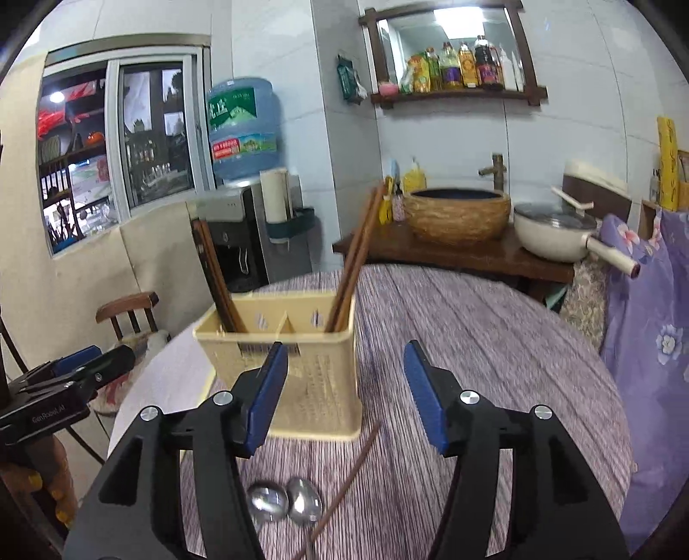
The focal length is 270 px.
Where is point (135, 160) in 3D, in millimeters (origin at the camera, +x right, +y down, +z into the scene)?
(-826, -468, 725)

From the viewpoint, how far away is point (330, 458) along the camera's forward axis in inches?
9.19

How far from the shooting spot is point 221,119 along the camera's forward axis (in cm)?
71.7

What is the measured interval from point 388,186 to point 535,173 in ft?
2.169

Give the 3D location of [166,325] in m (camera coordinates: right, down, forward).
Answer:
(-0.711, 0.188, 0.876)

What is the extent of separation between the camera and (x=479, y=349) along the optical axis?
1.167 ft

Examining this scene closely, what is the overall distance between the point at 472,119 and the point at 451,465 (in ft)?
3.763

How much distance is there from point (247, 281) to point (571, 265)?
108.5cm

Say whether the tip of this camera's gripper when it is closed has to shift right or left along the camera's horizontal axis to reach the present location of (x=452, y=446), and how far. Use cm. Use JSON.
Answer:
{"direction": "right", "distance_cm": 3.0}

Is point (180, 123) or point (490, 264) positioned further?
point (180, 123)

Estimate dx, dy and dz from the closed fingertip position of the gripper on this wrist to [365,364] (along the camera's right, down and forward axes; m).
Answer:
(0.028, 0.087, 0.238)

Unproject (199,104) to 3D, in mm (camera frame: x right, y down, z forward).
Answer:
(-631, -751, 836)

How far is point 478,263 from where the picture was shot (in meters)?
0.666

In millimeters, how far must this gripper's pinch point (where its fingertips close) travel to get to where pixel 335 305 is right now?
112

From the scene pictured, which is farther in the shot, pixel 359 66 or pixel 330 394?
pixel 359 66

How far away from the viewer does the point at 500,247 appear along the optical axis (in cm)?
70.2

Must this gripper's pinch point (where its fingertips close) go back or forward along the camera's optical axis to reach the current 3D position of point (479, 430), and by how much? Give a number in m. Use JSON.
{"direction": "back", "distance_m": 0.070}

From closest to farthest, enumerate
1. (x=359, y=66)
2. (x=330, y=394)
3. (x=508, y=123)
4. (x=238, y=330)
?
(x=330, y=394), (x=238, y=330), (x=508, y=123), (x=359, y=66)

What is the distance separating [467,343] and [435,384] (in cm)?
33.5

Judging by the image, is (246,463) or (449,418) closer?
(449,418)

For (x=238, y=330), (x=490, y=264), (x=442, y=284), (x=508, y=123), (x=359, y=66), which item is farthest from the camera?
(x=359, y=66)

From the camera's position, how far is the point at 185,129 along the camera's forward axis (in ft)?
2.819

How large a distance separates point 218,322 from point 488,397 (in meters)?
0.326

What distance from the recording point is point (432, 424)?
74 millimetres

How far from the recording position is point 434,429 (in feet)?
0.235

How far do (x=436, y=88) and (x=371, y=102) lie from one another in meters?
0.322

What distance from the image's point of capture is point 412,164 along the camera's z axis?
1.081 metres
